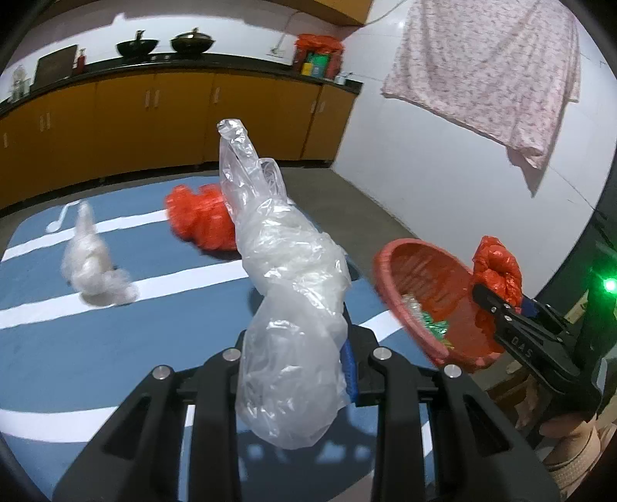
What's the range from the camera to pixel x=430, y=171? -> approximately 1359 mm
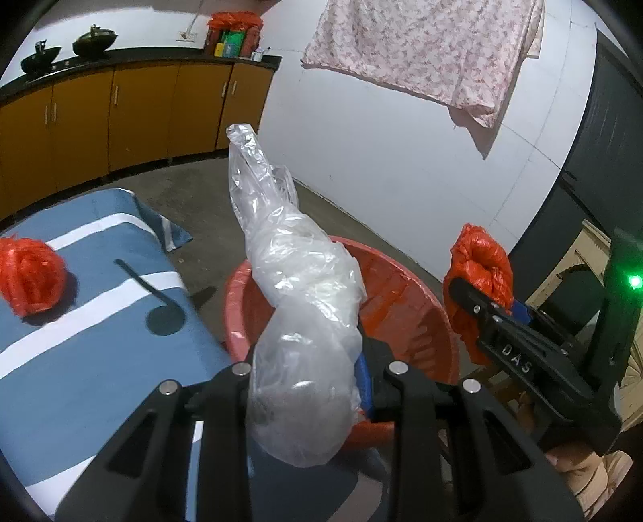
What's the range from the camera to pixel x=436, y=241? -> approximately 1272 mm
